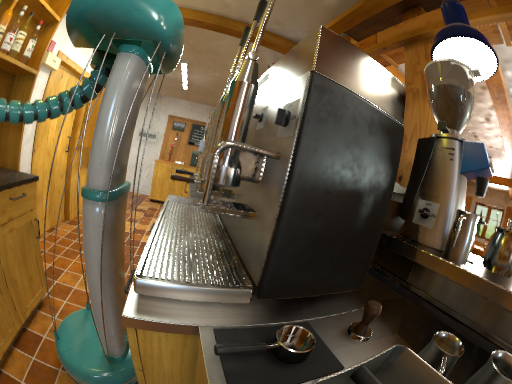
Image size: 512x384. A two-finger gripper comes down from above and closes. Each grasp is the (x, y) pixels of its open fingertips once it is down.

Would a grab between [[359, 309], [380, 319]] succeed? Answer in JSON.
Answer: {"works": true}

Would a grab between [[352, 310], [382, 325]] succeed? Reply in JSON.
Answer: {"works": true}

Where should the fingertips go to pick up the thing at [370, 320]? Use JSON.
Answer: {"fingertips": [[357, 310], [380, 321]]}

